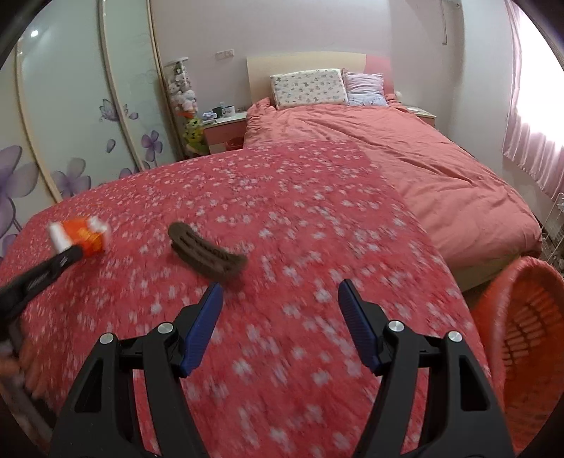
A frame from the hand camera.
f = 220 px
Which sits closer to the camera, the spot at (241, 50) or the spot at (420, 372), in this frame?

the spot at (420, 372)

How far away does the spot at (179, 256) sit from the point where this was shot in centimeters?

around 20.5cm

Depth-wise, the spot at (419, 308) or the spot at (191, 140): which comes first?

the spot at (419, 308)

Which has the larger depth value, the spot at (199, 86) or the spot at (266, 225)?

the spot at (199, 86)

